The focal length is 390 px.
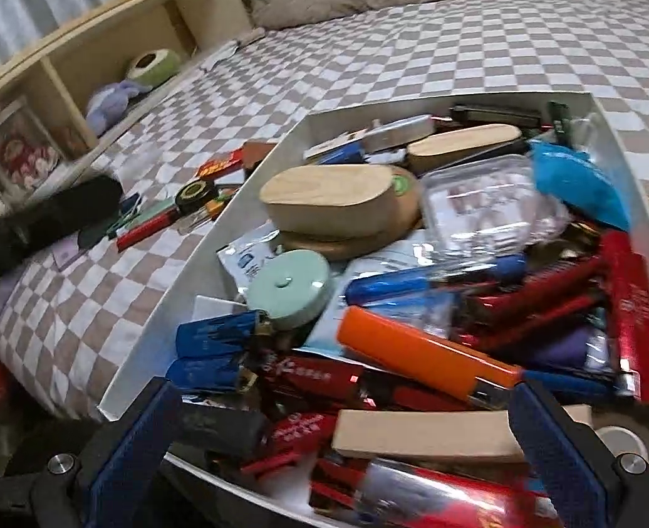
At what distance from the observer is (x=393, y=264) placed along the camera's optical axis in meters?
0.204

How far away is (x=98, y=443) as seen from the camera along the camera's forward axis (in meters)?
0.074

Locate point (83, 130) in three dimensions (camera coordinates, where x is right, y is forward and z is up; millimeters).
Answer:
(-512, 668, 282)

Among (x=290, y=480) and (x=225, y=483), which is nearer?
(x=225, y=483)

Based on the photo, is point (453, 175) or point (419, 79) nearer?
point (453, 175)

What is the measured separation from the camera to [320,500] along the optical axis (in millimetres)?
143

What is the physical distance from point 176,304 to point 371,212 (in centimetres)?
13.4

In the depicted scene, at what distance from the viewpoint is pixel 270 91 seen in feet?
2.056

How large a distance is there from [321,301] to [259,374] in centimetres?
4.8

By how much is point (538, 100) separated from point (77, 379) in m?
0.448

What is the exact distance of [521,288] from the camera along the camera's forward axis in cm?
14.9

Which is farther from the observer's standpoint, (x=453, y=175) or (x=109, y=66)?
(x=109, y=66)

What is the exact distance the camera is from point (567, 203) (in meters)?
0.177

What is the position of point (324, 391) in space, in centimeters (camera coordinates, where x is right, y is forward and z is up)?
(0.0, 16.1, -5.5)

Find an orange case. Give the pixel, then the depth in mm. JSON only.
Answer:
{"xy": [425, 356], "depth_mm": 144}

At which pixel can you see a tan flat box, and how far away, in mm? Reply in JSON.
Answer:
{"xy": [425, 441], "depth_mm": 125}

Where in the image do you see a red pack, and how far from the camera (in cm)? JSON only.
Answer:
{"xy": [444, 503], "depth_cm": 10.8}

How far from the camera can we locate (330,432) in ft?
0.506

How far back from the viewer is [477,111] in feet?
0.895

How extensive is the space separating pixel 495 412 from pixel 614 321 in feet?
0.234

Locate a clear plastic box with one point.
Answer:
(494, 209)
